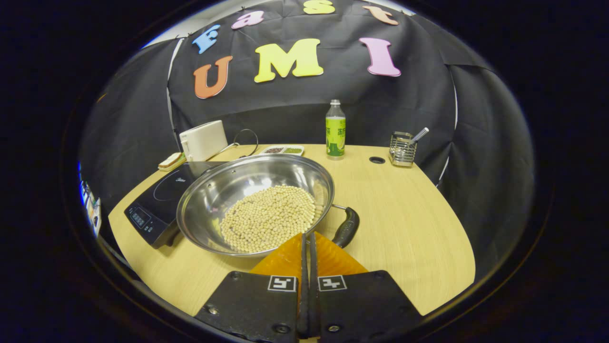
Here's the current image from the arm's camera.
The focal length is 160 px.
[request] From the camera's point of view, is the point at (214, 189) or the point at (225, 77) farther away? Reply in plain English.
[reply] The point at (225, 77) lies farther out.
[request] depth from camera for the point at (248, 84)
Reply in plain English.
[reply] Estimated at 64.8cm.
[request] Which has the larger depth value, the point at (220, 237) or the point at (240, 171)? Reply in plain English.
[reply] The point at (240, 171), I'd say.
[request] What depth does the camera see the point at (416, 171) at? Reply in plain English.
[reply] The depth is 38.7cm.
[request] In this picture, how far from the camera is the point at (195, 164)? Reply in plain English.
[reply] Approximately 43.1cm.
